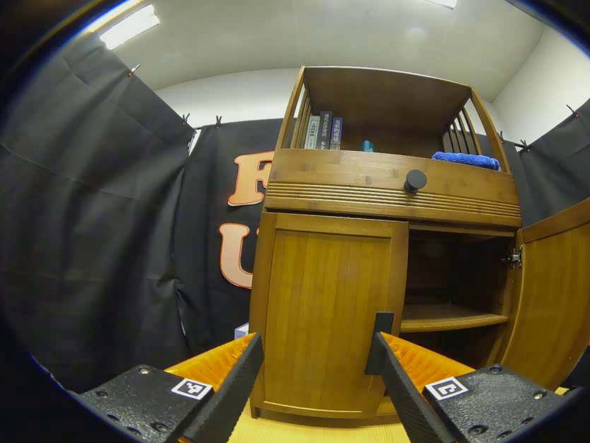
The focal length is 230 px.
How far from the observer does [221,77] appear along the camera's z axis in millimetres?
1792

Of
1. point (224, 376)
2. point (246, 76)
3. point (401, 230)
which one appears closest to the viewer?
point (224, 376)

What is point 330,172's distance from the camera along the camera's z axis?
407 millimetres

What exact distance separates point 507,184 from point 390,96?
52.5cm

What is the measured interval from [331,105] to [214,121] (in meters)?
0.776

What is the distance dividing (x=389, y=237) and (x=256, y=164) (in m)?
0.777

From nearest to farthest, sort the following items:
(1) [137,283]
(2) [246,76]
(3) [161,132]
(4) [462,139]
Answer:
(4) [462,139]
(1) [137,283]
(3) [161,132]
(2) [246,76]

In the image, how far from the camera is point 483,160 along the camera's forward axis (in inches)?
13.81

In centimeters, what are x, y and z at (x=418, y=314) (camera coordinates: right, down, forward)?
(26.7, 23.5, 40.8)

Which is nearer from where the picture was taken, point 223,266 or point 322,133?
point 322,133

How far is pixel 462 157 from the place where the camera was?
37.7 centimetres

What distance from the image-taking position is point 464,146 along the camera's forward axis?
57.1cm

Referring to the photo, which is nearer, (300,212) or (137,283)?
(300,212)

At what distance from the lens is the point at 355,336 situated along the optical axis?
12.74 inches

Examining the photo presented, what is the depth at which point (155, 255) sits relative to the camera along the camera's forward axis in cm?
83.4

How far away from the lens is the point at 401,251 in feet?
1.131

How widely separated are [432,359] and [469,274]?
56.4cm

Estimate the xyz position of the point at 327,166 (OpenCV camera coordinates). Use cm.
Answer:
(6.0, -11.9, 41.3)

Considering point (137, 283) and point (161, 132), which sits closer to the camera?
point (137, 283)

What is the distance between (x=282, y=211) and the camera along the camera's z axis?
0.410 m

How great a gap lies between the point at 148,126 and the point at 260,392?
119.4 cm

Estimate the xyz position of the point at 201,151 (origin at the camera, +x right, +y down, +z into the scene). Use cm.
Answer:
(-50.2, -41.6, 107.7)

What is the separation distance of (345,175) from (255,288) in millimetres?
279
